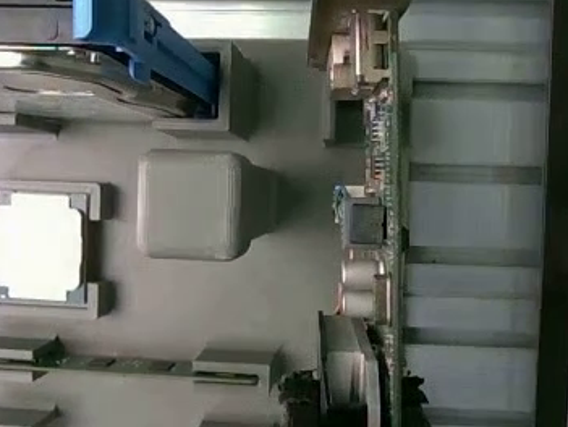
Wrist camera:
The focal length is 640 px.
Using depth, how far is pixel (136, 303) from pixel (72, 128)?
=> 0.091 metres.
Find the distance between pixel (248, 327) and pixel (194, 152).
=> 0.159 metres.
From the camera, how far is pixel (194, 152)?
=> 0.171 metres.
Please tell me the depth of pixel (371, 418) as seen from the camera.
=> 0.123 metres.
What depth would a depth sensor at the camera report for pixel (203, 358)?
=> 0.298 metres.
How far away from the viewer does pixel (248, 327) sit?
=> 0.312 metres.
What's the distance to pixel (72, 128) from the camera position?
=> 0.316 metres.
